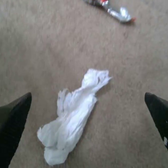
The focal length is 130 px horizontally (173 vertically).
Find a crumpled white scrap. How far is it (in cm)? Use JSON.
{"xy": [71, 119], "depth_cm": 16.1}
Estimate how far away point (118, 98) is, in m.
0.187
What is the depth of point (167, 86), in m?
0.191
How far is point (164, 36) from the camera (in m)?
0.216
